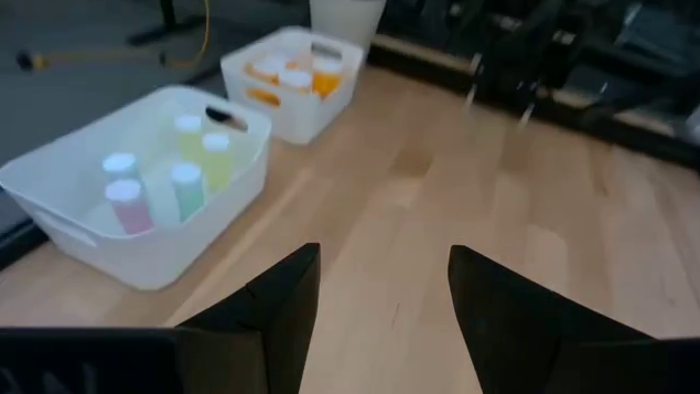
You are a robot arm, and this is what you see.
Please compare the spot at (514, 205) and the spot at (644, 322) and say which is nearer to the camera.
[A] the spot at (514, 205) [B] the spot at (644, 322)
[B]

whether the spot at (289, 312) is farther from the viewer than the spot at (456, 231)
[A] No [B] Yes
[A]

Out of the spot at (454, 200) and the spot at (193, 253), which one is the farther away?
[A] the spot at (454, 200) [B] the spot at (193, 253)
[A]

For this image, determine the depth of the spot at (392, 173).
[A] 7.6 inches [B] 11.9 inches [C] 18.6 inches
[C]

